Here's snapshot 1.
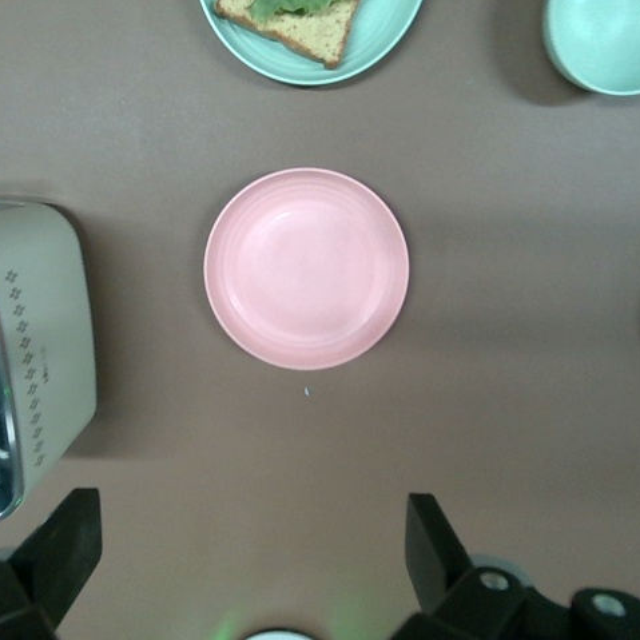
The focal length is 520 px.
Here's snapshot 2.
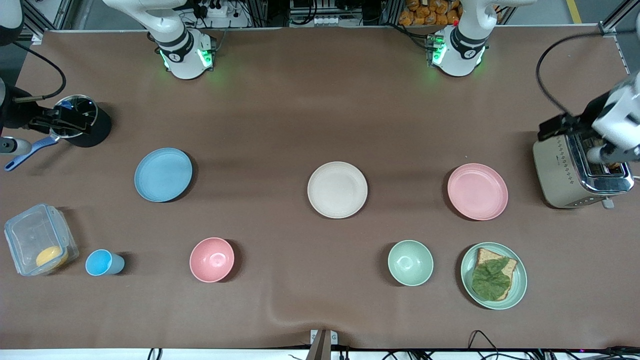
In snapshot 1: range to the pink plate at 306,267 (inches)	20.5
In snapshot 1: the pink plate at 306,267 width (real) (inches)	7.9
